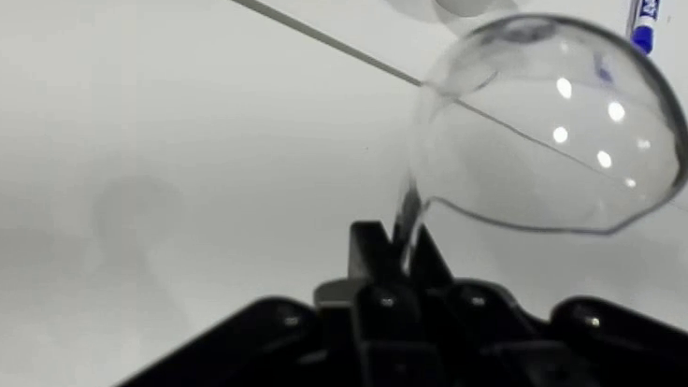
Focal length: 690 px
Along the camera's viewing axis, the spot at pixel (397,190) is eighteen inches out.
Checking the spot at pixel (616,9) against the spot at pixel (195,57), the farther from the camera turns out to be the spot at pixel (616,9).
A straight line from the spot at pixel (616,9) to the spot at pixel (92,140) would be nineteen inches long.
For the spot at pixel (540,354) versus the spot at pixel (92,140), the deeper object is the spot at pixel (92,140).
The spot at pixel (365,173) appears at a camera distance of eighteen inches.
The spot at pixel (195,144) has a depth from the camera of seventeen inches.
